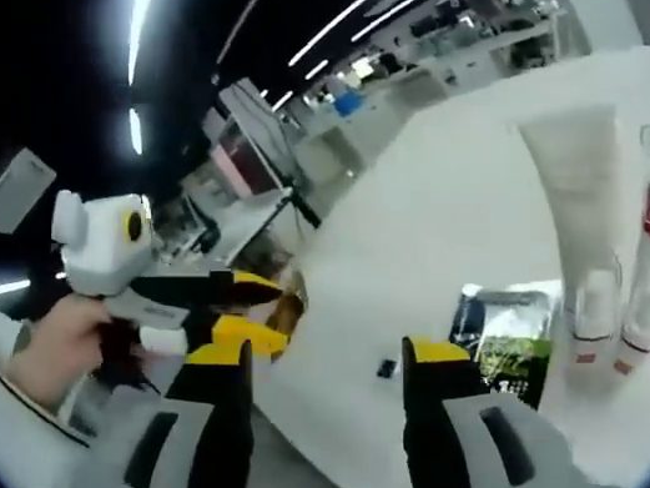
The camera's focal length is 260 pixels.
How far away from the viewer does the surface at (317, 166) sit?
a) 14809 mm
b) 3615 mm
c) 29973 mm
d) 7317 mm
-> b) 3615 mm
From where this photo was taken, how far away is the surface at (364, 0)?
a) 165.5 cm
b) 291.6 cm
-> b) 291.6 cm
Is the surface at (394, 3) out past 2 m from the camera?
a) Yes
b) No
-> a) Yes
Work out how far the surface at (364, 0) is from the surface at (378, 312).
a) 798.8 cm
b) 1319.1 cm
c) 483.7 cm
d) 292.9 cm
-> c) 483.7 cm
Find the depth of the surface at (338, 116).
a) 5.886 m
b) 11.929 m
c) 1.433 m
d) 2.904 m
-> d) 2.904 m
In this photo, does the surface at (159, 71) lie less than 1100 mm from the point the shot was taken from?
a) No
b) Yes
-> b) Yes
